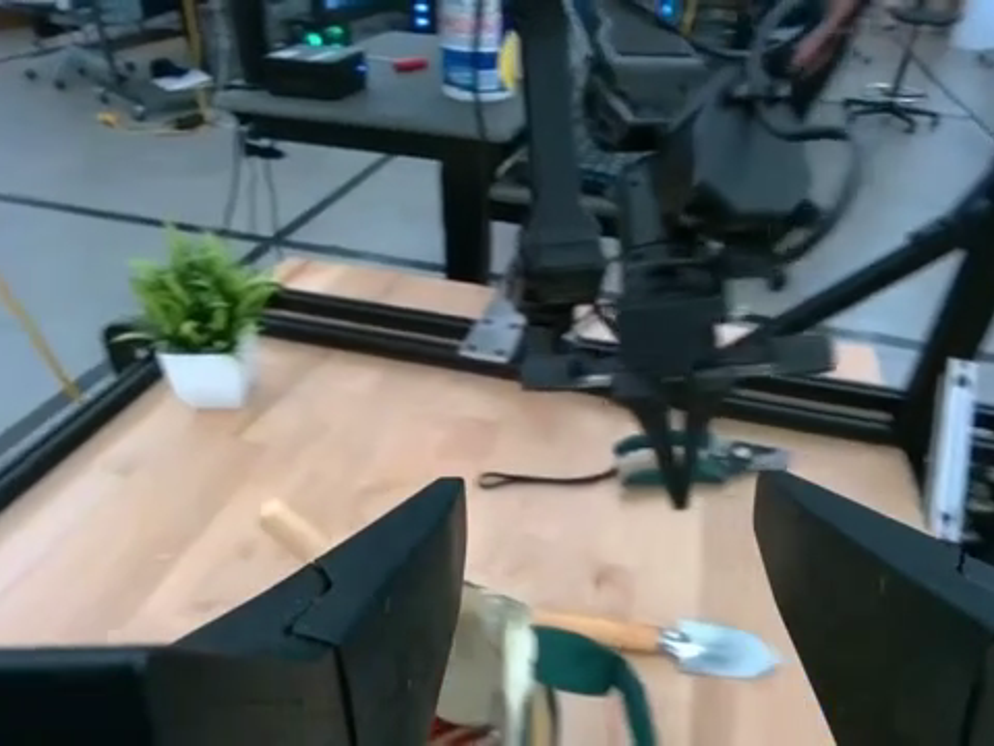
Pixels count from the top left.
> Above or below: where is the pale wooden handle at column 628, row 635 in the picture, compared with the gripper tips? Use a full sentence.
The pale wooden handle at column 628, row 635 appears below the gripper tips in the picture.
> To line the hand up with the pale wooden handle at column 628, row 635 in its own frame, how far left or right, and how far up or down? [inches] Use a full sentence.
To line the gripper up with the pale wooden handle at column 628, row 635 in its own frame, it should move 1.8 inches right and 10.2 inches down.
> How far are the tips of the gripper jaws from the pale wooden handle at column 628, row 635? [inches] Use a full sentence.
Distance from the claw tips to the pale wooden handle at column 628, row 635 is estimated at 14.7 inches.
